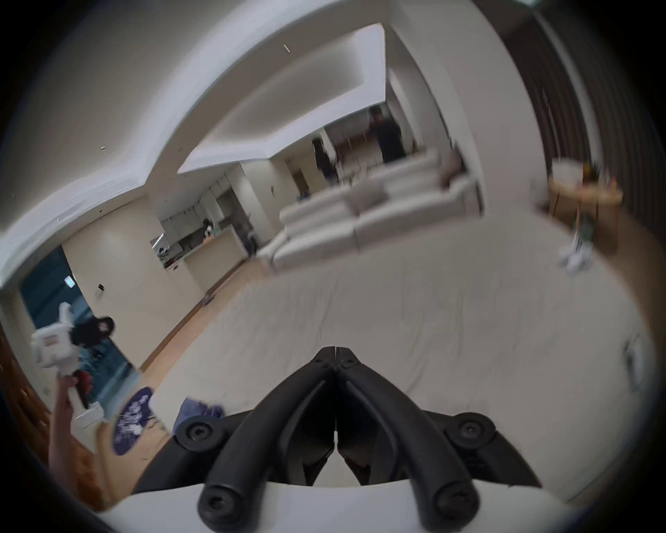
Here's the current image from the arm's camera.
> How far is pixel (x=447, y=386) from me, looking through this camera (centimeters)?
Around 33.1 centimeters
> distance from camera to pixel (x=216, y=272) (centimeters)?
Around 384.4 centimeters
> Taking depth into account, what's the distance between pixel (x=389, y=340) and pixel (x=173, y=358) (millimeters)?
Around 2881 millimeters
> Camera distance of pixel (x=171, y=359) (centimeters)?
Around 189.8 centimeters
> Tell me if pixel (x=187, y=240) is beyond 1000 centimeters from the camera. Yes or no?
No
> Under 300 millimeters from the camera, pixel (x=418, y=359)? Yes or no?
No
